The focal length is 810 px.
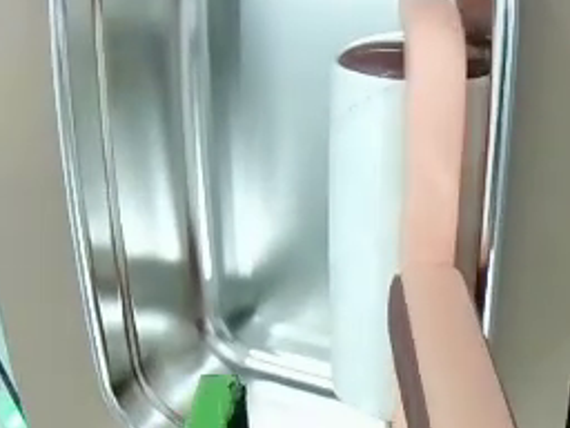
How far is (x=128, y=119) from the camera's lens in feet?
0.81

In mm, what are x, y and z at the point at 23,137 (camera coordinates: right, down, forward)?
(-108, -31, 322)

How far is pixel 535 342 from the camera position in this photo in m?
0.24

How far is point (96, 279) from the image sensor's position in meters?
0.25

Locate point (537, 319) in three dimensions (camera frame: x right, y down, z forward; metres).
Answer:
(0.078, 0.033, 0.242)

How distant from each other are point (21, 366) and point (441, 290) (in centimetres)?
27.4

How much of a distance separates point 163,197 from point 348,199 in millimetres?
87

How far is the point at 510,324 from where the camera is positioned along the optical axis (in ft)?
0.81

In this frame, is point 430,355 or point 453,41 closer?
point 430,355

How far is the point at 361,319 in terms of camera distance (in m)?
0.21

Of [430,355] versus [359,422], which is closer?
[430,355]

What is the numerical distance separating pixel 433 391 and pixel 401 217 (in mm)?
52

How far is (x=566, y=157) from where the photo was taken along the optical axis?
220 millimetres

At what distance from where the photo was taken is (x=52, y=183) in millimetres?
323

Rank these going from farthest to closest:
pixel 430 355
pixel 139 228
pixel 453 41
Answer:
pixel 139 228
pixel 453 41
pixel 430 355

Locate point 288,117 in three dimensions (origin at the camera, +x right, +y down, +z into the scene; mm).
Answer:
(1, -31, 259)

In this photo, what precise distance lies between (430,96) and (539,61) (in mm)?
58

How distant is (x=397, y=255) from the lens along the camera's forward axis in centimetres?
20.1

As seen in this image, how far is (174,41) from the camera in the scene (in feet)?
0.84

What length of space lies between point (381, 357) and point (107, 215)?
0.316 feet

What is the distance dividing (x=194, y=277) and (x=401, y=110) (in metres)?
0.13

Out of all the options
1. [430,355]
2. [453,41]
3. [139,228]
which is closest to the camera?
[430,355]
